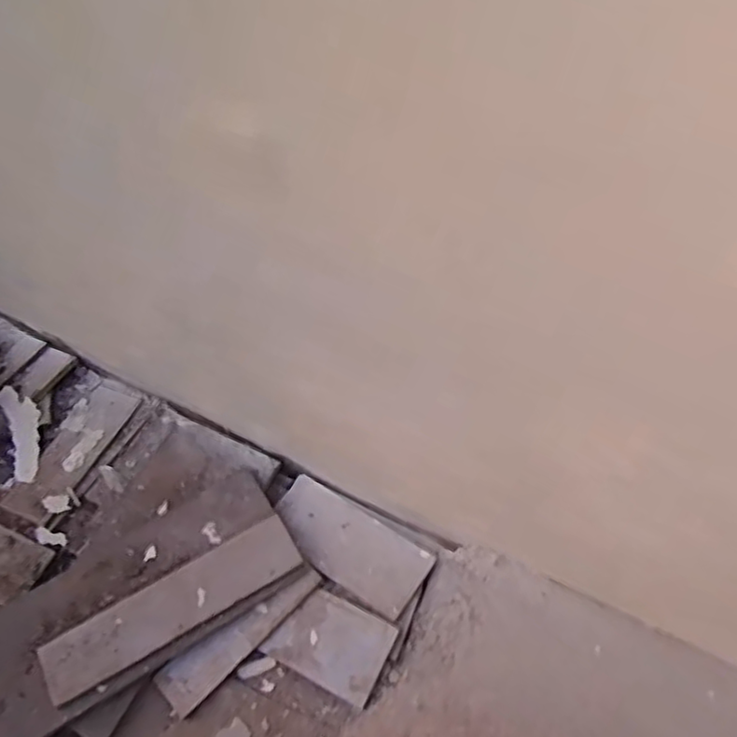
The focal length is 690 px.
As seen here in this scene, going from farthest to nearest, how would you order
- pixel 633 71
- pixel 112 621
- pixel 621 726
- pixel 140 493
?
1. pixel 140 493
2. pixel 112 621
3. pixel 621 726
4. pixel 633 71

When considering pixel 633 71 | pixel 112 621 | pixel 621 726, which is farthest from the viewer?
pixel 112 621

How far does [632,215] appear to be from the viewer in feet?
1.700

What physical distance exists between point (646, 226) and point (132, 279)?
54.6 centimetres

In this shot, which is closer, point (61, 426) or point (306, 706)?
point (306, 706)

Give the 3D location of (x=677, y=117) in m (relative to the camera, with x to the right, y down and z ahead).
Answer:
(0.216, -0.176, 0.480)

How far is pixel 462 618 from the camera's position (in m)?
0.744

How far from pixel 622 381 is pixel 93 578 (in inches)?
23.60

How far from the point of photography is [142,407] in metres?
0.938

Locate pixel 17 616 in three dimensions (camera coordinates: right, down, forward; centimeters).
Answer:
(-39.2, 27.6, 76.5)

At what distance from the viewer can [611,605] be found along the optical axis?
739 millimetres

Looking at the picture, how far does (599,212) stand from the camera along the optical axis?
521 millimetres

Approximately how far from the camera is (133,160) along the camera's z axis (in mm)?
672

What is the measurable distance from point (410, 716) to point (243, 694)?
17.9 centimetres

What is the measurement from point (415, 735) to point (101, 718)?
32.5cm

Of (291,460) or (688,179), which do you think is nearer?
(688,179)

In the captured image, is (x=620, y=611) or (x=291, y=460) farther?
(x=291, y=460)

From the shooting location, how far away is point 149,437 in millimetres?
895

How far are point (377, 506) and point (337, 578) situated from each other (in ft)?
0.389

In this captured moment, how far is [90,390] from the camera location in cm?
97.1

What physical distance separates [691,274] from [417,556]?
0.434 metres

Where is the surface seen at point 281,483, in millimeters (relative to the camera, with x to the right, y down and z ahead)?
(-111, 146, 869)

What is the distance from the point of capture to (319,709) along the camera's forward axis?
0.717 metres
